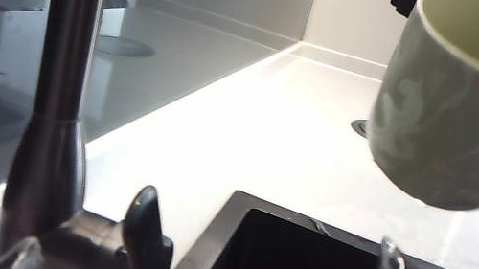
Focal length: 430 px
Seen from the camera, does reaching the mug from its right put the hand between the faucet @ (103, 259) and the mug? Answer: no
Suppose something hits the mug on the side opposite the faucet. Does the mug move right or left in the image? Answer: left
